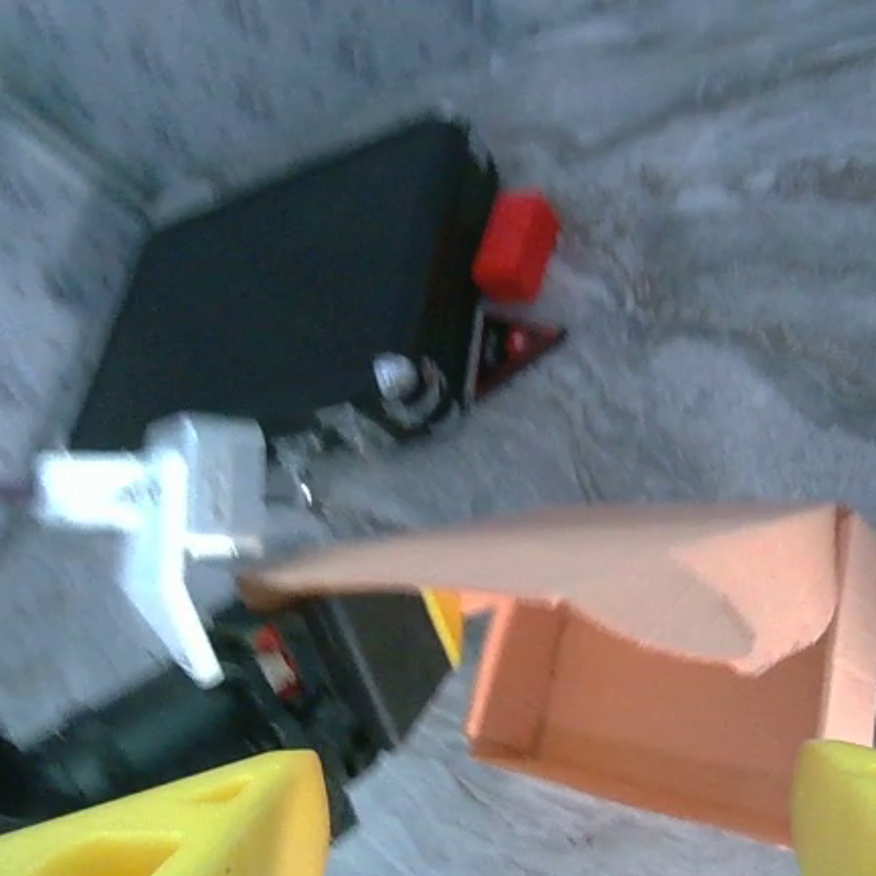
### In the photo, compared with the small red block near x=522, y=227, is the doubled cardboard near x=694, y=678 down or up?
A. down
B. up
A

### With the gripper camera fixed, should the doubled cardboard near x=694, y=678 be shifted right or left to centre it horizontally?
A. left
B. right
A

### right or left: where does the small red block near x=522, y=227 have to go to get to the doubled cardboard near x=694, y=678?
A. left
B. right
B

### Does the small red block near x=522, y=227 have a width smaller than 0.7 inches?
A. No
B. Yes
A

